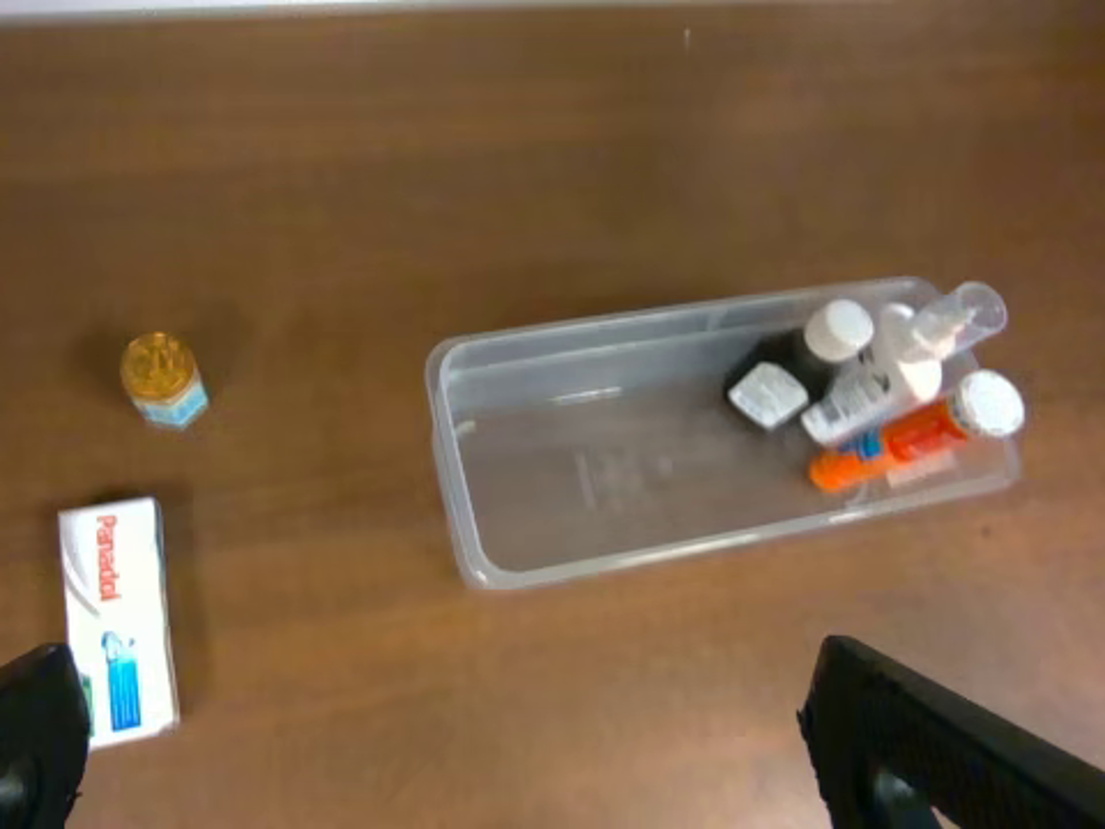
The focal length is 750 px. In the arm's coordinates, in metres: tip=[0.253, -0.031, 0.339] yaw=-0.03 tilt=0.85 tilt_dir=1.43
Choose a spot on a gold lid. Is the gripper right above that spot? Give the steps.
Gold lid: pixel (157, 369)
Where the gripper would land: (375, 708)
Error right in the picture: about -0.131 m
Error up in the picture: about 0.176 m
Picture right, in the arm's axes = (cos(yaw), sin(yaw)) = (cos(-0.03), sin(-0.03)) = (1.000, -0.030)
Picture up, in the arm's axes = (-sin(yaw), cos(yaw)) = (0.030, 1.000)
Move = error right * picture right + error up * picture up = -0.131 * (1.000, -0.030) + 0.176 * (0.030, 1.000) = (-0.126, 0.180) m
New position = tip + move = (0.253, -0.031) + (-0.126, 0.180) = (0.127, 0.149) m
Length of the move = sqrt((-0.126)^2 + 0.180^2) = 0.220 m
Lined up (within 0.02 m)? 0.220 >= 0.02, so no
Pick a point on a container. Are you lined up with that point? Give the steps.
Container: pixel (606, 468)
Where the gripper would land: (375, 708)
Error right in the picture: about 0.143 m
Error up in the picture: about 0.146 m
Picture right, in the arm's axes = (cos(yaw), sin(yaw)) = (cos(-0.03), sin(-0.03)) = (1.000, -0.030)
Picture up, in the arm's axes = (-sin(yaw), cos(yaw)) = (0.030, 1.000)
Move = error right * picture right + error up * picture up = 0.143 * (1.000, -0.030) + 0.146 * (0.030, 1.000) = (0.147, 0.142) m
New position = tip + move = (0.253, -0.031) + (0.147, 0.142) = (0.400, 0.111) m
Length of the move = sqrt(0.147^2 + 0.142^2) = 0.204 m
Lined up (within 0.02 m)? 0.204 >= 0.02, so no
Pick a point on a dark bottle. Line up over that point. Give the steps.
Dark bottle: pixel (781, 378)
Where the gripper would land: (375, 708)
Error right in the picture: about 0.234 m
Error up in the picture: about 0.187 m
Picture right, in the arm's axes = (cos(yaw), sin(yaw)) = (cos(-0.03), sin(-0.03)) = (1.000, -0.030)
Picture up, in the arm's axes = (-sin(yaw), cos(yaw)) = (0.030, 1.000)
Move = error right * picture right + error up * picture up = 0.234 * (1.000, -0.030) + 0.187 * (0.030, 1.000) = (0.240, 0.180) m
New position = tip + move = (0.253, -0.031) + (0.240, 0.180) = (0.493, 0.149) m
Length of the move = sqrt(0.240^2 + 0.180^2) = 0.300 m
Lined up to begin with (within 0.02 m)? 0.300 >= 0.02, so no
